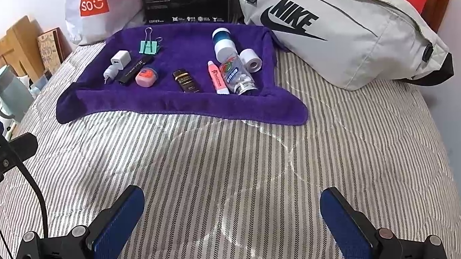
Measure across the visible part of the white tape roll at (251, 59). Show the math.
Real size ≈ 4.1 cm
Edge pixels: (242, 50), (258, 70)
Size in the image = √((258 - 242)² + (70 - 50)²) = 26 px
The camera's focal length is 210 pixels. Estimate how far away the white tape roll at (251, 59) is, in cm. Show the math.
Distance from the camera = focal length × real size / size in the image = 210 × 4.1 / 26 = 33.1 cm
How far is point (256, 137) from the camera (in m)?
0.262
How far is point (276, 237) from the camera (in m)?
0.188
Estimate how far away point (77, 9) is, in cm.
33.5
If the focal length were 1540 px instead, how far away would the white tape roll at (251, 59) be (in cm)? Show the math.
Distance from the camera = focal length × real size / size in the image = 1540 × 4.1 / 26 = 242.8 cm
